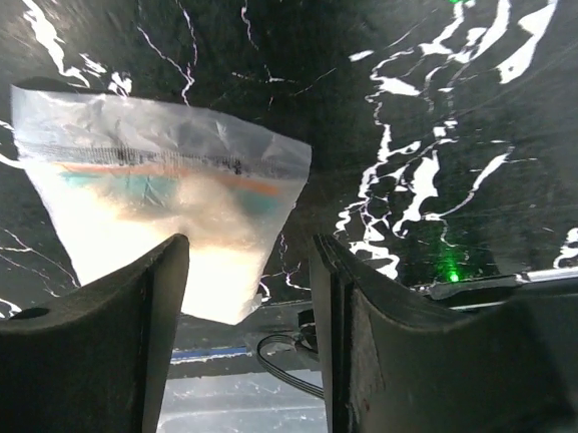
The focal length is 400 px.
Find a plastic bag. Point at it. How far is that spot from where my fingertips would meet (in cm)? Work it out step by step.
Where the fingertips would meet: pixel (248, 240), depth ≈ 14.9 cm
Plastic bag: pixel (127, 172), depth ≈ 13.5 cm
Forward = object depth - fingertip depth = 13.5 - 14.9 = -1.4 cm
Right of the fingertips ≈ -4.1 cm
Down from the fingertips ≈ -2.5 cm
Total distance = √(forward² + right² + down²) = √((-1.4)² + (-4.1)² + (-2.5)²) = 5.0 cm
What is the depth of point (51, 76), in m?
0.117
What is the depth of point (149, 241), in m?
0.155
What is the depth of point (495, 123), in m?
0.129
